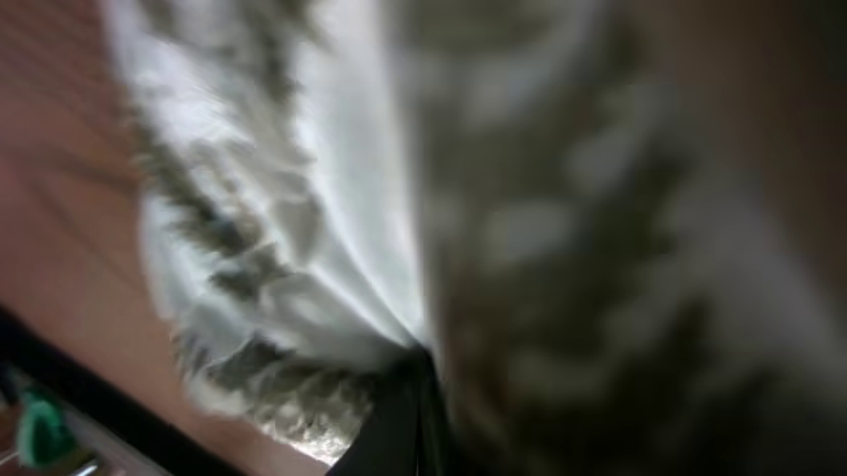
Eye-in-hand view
- In the image from the wrist camera, what shift lines the gripper up on the fern-print garment at [440, 187]?
1. 0cm to the right, 4cm down 2. 0cm to the right, 4cm up
- 2. 0cm to the right, 4cm up
